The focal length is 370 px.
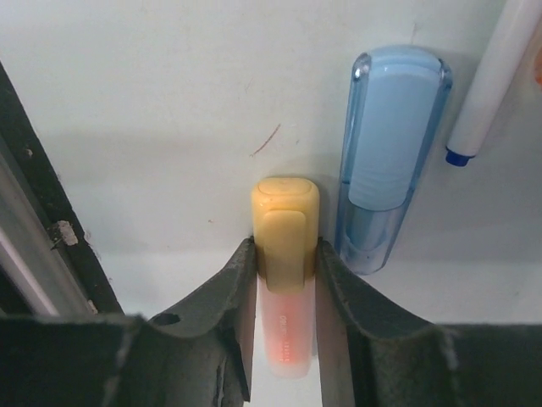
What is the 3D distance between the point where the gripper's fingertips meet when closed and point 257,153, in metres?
0.04

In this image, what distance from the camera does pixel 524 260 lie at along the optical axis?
0.15 meters

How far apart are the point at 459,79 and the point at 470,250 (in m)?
0.07

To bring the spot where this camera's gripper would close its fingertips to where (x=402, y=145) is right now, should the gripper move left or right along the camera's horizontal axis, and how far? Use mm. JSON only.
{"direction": "right", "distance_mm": 33}

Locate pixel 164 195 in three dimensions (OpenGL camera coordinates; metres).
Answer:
(-0.040, 0.003, -0.140)

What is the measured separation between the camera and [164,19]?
103 millimetres

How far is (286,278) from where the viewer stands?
5.40 inches

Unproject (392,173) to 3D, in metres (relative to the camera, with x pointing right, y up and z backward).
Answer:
(0.038, 0.009, -0.112)

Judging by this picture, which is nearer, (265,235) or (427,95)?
(427,95)

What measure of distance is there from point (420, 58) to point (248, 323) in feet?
0.30

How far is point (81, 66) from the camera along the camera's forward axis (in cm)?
11.3

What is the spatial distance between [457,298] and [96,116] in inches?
6.53

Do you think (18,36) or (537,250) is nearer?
(18,36)

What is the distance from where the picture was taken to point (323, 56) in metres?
0.10

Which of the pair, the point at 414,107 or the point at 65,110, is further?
the point at 65,110

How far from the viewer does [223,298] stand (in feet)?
0.29

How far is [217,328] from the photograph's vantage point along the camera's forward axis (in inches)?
2.63

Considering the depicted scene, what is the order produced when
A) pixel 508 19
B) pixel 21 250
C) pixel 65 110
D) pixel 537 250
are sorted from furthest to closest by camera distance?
pixel 21 250, pixel 537 250, pixel 65 110, pixel 508 19

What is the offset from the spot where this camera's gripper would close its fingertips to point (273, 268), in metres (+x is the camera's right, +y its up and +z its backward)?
(-0.005, -0.007, 0.015)

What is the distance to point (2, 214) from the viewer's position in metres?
0.15

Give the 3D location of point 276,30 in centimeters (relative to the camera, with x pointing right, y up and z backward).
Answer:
(0.2, 4.9, -10.2)

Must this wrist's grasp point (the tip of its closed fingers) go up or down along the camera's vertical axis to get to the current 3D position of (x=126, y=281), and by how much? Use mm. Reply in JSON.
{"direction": "down", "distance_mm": 19}

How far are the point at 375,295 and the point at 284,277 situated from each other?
0.05m

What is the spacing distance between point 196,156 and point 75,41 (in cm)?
4.8

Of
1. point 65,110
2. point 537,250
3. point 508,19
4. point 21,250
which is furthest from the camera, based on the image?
point 21,250

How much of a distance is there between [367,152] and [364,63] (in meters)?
0.03

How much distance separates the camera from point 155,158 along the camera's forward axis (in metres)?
0.13
